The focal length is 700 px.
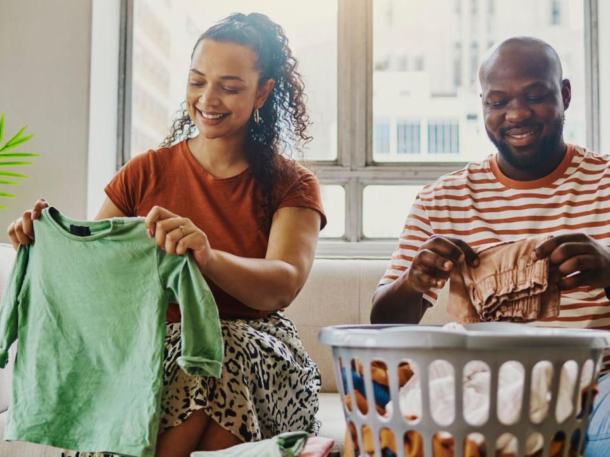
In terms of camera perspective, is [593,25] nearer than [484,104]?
No

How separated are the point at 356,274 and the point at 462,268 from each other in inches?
50.9

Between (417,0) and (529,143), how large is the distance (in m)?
1.87

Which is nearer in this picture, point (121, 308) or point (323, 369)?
point (121, 308)

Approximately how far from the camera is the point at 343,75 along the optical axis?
312 cm

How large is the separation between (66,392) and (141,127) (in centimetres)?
201

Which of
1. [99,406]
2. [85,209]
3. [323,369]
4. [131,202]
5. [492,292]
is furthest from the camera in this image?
[85,209]

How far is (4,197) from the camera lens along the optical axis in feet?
9.41

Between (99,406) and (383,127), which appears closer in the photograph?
(99,406)

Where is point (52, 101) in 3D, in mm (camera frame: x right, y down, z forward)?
(-1015, -511, 2891)

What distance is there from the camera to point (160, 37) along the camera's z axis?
3.25 meters

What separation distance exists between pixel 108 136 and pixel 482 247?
233 centimetres

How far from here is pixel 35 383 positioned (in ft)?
4.71

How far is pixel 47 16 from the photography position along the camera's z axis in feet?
9.52

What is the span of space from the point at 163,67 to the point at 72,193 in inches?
30.3

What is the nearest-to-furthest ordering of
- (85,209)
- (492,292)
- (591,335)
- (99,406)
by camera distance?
(591,335), (492,292), (99,406), (85,209)

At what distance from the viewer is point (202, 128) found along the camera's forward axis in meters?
1.69

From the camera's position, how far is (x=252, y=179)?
171 centimetres

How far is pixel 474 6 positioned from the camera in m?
3.10

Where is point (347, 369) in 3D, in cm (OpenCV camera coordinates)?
(5, 16, 80)

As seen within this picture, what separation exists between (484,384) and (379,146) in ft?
7.96

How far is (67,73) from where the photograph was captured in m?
2.90

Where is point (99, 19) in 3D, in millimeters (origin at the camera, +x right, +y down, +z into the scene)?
(-859, -876, 3004)
